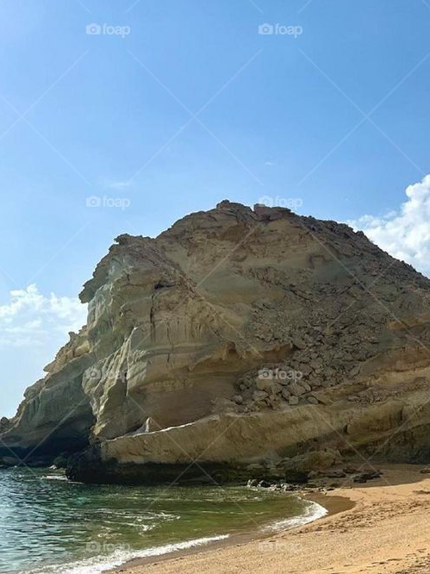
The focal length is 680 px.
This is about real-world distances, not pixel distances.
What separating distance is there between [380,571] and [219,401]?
2876cm

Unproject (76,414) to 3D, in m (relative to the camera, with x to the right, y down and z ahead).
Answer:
(-9.78, 9.10, 48.72)

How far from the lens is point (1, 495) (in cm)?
3125

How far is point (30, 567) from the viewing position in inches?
555

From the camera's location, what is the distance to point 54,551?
52.3ft

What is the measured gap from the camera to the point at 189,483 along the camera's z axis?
1339 inches

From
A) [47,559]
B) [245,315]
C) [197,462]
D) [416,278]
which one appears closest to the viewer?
[47,559]

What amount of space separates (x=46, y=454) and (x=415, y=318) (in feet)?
97.2

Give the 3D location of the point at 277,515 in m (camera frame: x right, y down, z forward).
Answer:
(2.00, 7.27, 21.12)

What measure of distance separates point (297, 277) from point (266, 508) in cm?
3042

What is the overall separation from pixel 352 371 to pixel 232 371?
7915mm

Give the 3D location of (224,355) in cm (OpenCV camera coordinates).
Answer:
(59, 406, 3971)

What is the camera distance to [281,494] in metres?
27.9

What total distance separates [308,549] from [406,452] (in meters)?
25.7

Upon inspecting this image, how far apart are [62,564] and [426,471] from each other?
21.2 meters

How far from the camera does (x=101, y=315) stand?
147ft

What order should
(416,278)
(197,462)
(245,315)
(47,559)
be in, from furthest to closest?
(416,278)
(245,315)
(197,462)
(47,559)

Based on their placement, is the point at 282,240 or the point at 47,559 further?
the point at 282,240

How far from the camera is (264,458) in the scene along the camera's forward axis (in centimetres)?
3554

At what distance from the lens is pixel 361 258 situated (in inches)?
2203

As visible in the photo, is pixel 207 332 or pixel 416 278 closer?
pixel 207 332

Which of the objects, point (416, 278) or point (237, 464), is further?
point (416, 278)

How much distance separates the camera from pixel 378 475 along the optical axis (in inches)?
1205
